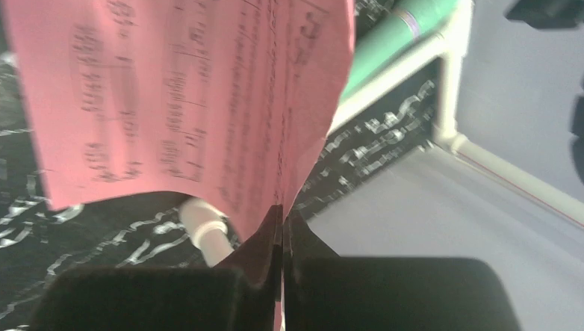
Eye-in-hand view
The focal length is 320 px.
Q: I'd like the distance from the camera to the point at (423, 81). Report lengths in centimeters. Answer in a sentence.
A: The camera is separated from the point at (423, 81) by 44.6 centimeters.
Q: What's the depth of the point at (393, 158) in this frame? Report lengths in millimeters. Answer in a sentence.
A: Relative to the camera, the point at (393, 158) sits at a depth of 519 millimeters.
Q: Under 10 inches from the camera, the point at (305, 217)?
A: no
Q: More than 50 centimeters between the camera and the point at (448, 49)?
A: no
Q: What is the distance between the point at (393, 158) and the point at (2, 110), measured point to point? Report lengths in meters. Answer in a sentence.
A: The direct distance between the point at (393, 158) and the point at (2, 110) works out to 0.471 meters.
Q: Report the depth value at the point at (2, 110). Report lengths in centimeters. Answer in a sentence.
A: The point at (2, 110) sits 20.3 centimeters from the camera.
